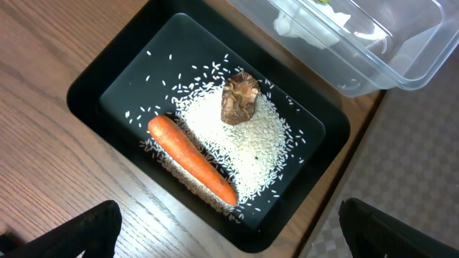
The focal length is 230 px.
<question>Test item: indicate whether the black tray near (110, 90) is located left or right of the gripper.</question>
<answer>left</answer>
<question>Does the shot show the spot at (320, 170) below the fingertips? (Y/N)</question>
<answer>N</answer>
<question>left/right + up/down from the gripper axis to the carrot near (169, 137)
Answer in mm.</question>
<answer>left 66 mm, down 47 mm</answer>
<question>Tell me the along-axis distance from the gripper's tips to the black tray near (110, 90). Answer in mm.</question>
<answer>~204 mm</answer>
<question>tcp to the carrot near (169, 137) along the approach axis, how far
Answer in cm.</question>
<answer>~15.2 cm</answer>
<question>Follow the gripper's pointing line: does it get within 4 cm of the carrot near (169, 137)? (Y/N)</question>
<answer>N</answer>
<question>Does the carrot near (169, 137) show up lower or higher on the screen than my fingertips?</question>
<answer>higher</answer>
